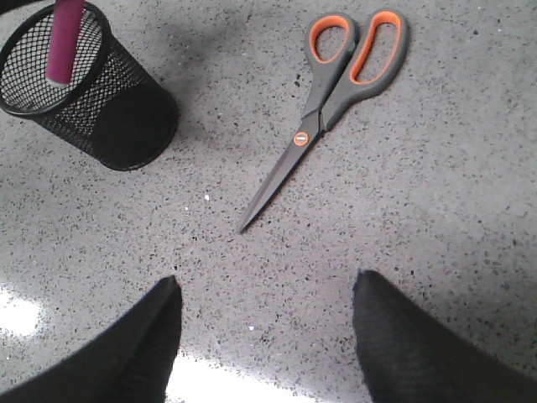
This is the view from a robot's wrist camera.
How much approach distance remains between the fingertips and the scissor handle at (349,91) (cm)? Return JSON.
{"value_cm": 20}
